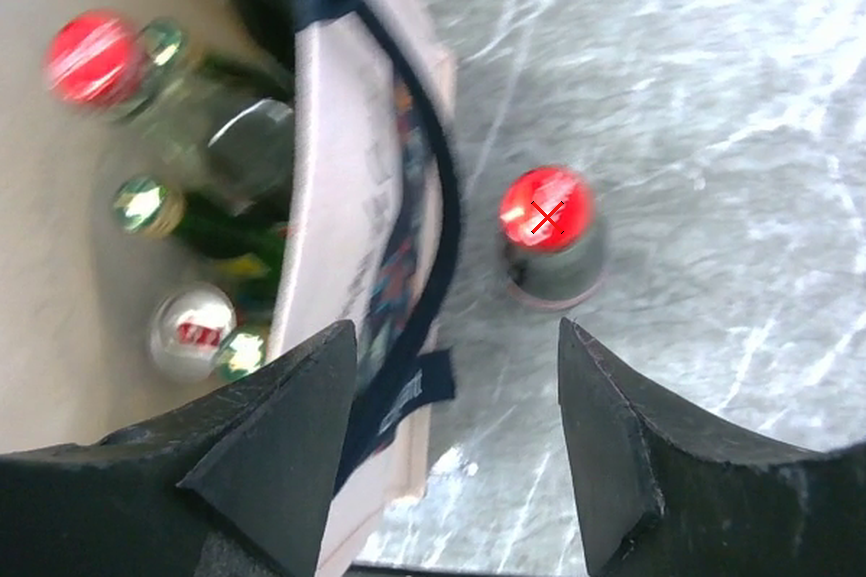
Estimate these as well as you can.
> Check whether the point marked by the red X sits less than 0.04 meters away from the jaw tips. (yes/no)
no
